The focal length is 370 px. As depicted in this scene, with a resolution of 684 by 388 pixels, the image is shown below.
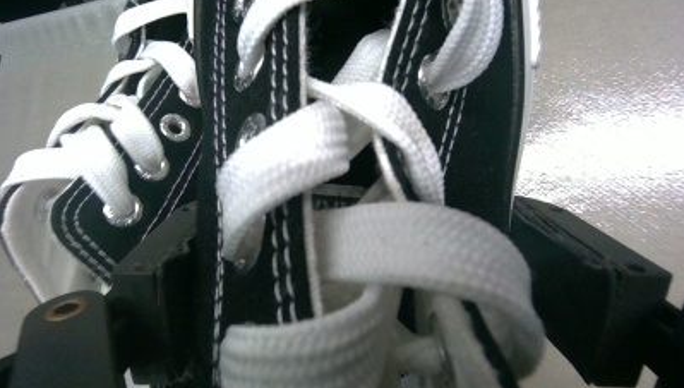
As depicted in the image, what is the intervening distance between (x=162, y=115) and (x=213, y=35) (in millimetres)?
71

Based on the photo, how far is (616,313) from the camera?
6.6 centimetres

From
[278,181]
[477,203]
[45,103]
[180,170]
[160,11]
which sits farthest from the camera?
[45,103]

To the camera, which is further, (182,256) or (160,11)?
(160,11)

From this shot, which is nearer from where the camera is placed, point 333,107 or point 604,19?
point 333,107

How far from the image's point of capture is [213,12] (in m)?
0.065

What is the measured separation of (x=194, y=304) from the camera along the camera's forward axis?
0.069 m

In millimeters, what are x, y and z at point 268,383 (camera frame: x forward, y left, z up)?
(53, 11, -27)

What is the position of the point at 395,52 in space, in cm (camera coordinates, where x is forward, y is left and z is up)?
(6.5, -0.9, 2.5)

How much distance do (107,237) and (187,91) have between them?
0.189 ft

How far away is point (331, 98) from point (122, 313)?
51mm

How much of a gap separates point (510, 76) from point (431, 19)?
0.75 inches

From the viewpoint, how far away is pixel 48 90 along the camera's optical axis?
0.234 meters

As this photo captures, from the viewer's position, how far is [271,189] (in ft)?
0.182

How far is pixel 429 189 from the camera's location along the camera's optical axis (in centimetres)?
6.4

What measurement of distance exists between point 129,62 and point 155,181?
0.059 meters

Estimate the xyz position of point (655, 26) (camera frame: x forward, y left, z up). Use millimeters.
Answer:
(235, -195, 104)

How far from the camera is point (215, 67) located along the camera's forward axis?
0.211 feet

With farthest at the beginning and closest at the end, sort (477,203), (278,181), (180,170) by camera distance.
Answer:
(180,170) > (477,203) > (278,181)

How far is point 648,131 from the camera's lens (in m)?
0.229

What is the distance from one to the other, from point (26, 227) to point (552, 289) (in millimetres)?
140

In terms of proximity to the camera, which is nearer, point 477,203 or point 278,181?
point 278,181

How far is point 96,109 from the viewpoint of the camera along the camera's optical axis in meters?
0.120
